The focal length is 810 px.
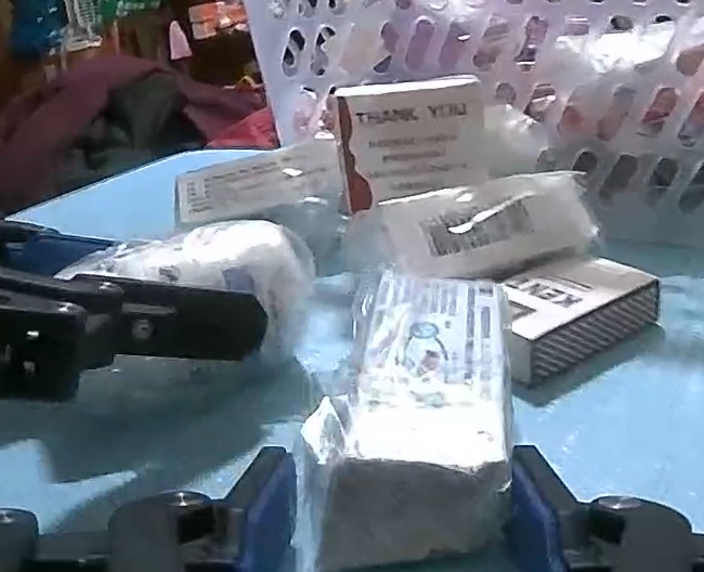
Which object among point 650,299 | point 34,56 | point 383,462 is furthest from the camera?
point 34,56

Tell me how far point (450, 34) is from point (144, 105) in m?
1.021

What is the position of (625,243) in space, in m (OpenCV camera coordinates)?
(0.107, -0.017, 0.303)

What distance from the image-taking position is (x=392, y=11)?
0.309 m

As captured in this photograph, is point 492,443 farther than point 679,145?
No

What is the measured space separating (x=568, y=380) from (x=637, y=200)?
4.43 inches

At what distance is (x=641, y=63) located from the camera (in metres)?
0.269

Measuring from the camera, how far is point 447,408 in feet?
0.434

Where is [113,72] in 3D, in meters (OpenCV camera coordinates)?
(-0.429, -0.378, 1.363)

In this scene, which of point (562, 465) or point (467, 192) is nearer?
point (562, 465)

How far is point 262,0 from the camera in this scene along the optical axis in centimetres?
34.2

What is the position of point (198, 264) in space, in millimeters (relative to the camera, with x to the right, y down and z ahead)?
(-41, -6, 216)

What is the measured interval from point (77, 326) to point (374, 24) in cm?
20.7

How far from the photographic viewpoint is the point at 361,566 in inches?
5.18

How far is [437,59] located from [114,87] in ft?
3.732

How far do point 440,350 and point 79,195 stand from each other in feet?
1.362

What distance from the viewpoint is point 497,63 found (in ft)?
0.978

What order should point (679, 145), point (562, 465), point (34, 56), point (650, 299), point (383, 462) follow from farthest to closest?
point (34, 56) → point (679, 145) → point (650, 299) → point (562, 465) → point (383, 462)

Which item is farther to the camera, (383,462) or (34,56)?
(34,56)

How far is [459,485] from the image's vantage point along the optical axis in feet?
0.398

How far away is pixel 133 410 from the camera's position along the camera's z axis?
0.731 feet

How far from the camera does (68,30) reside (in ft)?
10.127

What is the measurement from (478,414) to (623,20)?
0.627 ft
